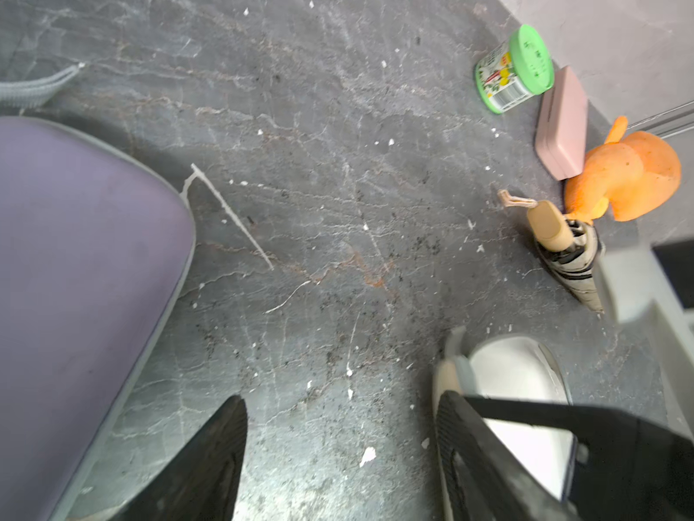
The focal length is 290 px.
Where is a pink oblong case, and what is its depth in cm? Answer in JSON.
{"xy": [561, 125], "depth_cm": 37.5}
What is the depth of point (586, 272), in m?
0.307
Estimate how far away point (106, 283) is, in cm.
10.3
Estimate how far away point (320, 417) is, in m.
0.174
